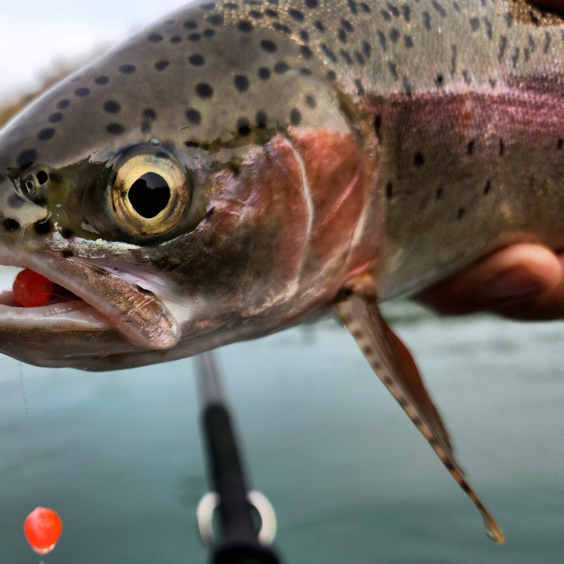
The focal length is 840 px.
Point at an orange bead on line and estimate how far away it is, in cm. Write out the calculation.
Pixel: (42, 530)
Edges: (40, 553), (44, 507)
Apparent span = √((44 - 40)² + (553 - 507)²) = 46 px
Real span ≈ 1.0 cm
Depth = focal length × real span / apparent span = 840 × 1.0 / 46 = 18.3 cm
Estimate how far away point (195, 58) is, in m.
0.104
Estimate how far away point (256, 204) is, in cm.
10.2
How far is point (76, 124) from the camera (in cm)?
9.6
